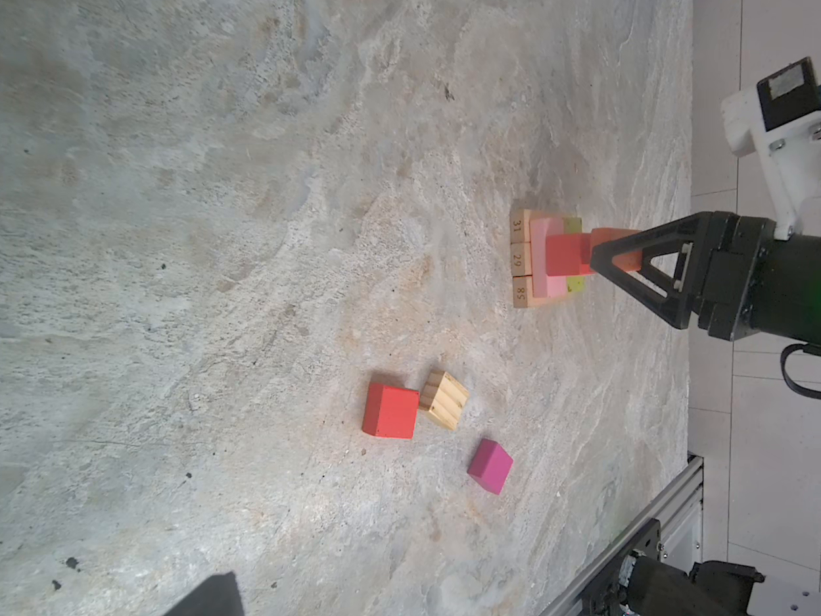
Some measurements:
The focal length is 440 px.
Prompt: Along the gripper's axis, how far is the orange bar near [630, 260] ahead of the jaws?
Response: 26.9 centimeters

Prompt: how far sideways is the orange bar near [630, 260] from the tool tip
Response: right by 14.9 centimeters

